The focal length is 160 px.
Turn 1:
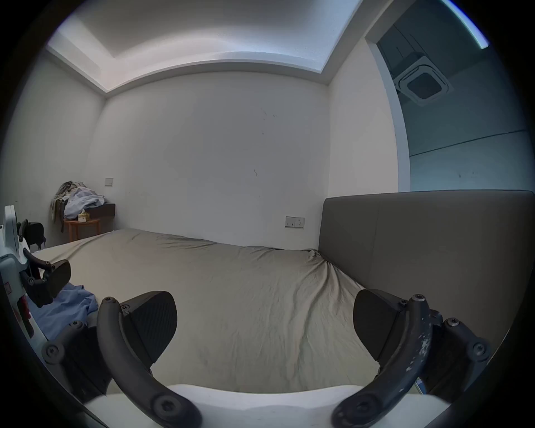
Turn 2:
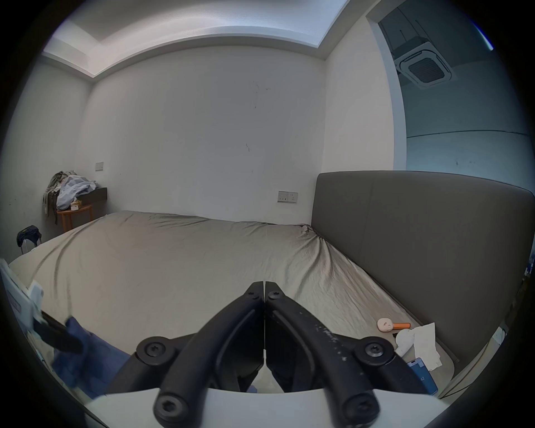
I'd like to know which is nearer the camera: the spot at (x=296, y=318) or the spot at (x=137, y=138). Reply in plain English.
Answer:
the spot at (x=296, y=318)
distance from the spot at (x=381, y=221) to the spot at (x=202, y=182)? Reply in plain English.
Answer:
Somewhere around 1.32 m.
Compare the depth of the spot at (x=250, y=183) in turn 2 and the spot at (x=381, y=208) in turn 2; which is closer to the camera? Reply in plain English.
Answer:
I'd say the spot at (x=381, y=208) in turn 2.
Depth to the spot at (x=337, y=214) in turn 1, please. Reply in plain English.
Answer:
About 1.08 m from the camera.
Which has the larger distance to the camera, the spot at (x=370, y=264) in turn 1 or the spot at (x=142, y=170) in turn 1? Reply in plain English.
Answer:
That would be the spot at (x=142, y=170) in turn 1.
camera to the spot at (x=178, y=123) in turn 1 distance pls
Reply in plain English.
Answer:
Roughly 1.27 m.
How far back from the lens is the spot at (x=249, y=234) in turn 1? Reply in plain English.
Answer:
Around 1.39 m.
